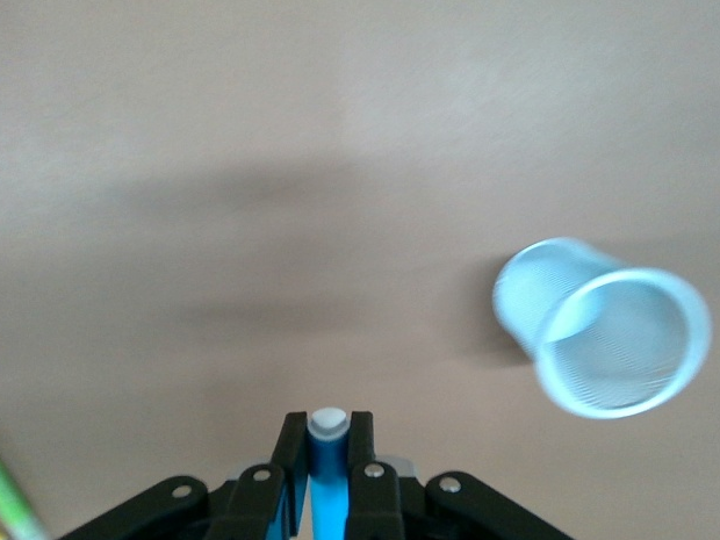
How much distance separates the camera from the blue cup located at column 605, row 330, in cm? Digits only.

32.1

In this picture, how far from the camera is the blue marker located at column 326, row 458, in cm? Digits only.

14.8

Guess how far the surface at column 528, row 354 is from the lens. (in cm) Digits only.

35.7

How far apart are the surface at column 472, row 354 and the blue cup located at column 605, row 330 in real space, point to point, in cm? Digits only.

9.8

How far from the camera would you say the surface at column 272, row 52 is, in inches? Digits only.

11.9

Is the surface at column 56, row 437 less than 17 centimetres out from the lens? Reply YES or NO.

NO.

